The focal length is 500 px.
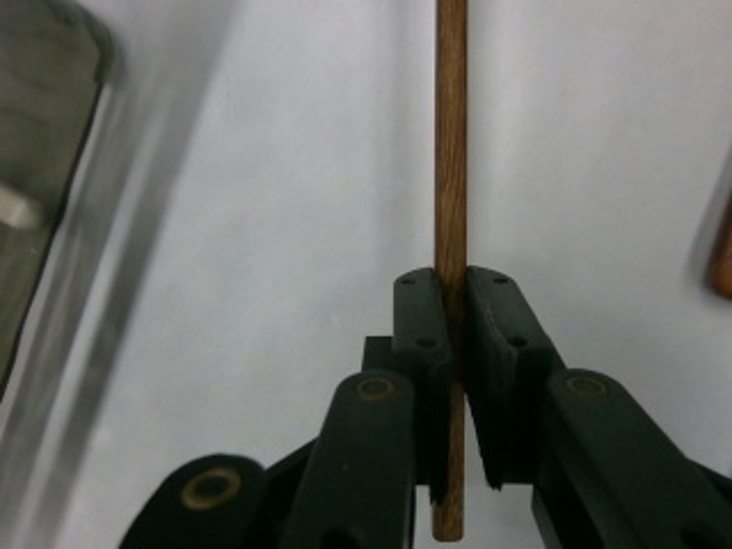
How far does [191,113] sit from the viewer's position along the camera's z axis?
0.125 m

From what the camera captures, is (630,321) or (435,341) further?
(630,321)

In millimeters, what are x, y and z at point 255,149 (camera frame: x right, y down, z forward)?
(-27, -30, 124)

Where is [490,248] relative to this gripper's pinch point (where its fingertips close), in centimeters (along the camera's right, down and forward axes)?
(1.1, -1.4, 0.7)

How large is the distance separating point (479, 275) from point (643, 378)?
58 millimetres

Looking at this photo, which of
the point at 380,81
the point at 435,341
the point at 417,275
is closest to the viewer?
the point at 435,341

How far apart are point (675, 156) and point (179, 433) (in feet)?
0.462

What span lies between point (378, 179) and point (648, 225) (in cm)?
6.6

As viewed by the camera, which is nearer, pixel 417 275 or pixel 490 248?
pixel 417 275

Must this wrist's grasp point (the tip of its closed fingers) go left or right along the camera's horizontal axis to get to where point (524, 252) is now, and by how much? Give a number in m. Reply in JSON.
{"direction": "right", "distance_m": 0.019}

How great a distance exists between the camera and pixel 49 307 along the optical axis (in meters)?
0.133

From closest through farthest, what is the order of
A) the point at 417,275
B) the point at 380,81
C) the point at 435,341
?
the point at 435,341 → the point at 417,275 → the point at 380,81

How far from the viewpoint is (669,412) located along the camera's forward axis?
11.6cm

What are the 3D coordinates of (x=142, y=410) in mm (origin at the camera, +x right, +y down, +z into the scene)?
(-57, 35, 132)

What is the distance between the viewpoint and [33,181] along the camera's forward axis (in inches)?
4.50

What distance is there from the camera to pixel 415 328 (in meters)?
0.080

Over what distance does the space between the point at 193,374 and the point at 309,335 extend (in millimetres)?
32

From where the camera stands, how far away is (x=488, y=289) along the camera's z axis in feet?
0.292

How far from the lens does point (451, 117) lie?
0.305 ft

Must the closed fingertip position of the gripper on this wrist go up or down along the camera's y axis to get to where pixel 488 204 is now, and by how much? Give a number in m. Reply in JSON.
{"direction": "up", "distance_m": 0.025}

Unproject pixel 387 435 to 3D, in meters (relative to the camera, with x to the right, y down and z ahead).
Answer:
(0.003, 0.020, 0.061)

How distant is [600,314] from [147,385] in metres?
0.115

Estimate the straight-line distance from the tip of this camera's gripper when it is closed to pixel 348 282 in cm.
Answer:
2.7

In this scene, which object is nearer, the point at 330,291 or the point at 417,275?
the point at 417,275

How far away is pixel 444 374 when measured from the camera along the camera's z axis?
73mm

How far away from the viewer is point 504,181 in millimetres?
117

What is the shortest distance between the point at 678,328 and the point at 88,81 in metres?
0.151
